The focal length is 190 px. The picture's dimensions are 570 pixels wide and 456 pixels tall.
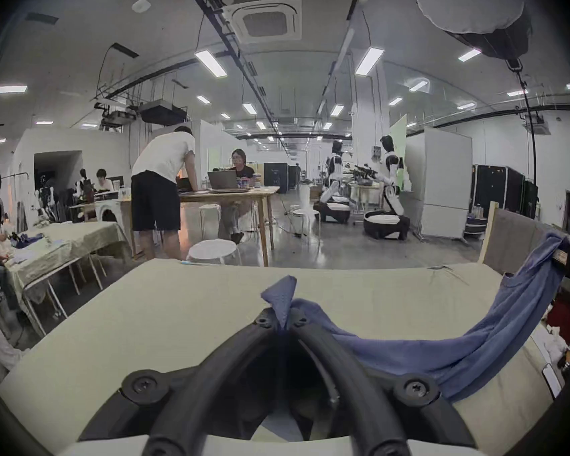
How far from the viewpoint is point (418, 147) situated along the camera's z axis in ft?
8.232

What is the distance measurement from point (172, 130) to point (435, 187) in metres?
7.786

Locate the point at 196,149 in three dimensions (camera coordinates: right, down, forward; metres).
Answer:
(-3.007, -2.691, 5.753)

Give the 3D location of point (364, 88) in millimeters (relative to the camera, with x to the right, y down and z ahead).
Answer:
(2434, -4209, 4463)

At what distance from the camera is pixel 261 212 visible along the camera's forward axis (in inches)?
63.55

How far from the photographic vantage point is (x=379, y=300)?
1.957ft

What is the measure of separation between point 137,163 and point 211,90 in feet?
21.881

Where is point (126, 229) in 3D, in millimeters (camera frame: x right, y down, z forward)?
(-1805, 18, 1687)

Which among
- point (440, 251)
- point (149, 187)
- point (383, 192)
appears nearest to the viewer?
point (149, 187)

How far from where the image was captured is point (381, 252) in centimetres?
216.8

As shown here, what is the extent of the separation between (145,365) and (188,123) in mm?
7420

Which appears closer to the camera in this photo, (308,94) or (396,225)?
(396,225)

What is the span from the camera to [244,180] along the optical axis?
5.803 feet

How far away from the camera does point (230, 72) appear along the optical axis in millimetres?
4734

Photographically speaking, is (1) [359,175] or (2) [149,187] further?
(1) [359,175]

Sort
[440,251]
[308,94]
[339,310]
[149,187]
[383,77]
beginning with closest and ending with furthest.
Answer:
1. [339,310]
2. [149,187]
3. [440,251]
4. [383,77]
5. [308,94]

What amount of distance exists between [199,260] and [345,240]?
6.993 feet

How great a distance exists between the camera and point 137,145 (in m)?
5.177

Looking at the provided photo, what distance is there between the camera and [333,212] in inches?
134.44

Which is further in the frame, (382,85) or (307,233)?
(382,85)

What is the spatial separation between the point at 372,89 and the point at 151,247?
651.8cm

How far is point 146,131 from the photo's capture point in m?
5.308

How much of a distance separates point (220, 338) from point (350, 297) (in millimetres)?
449
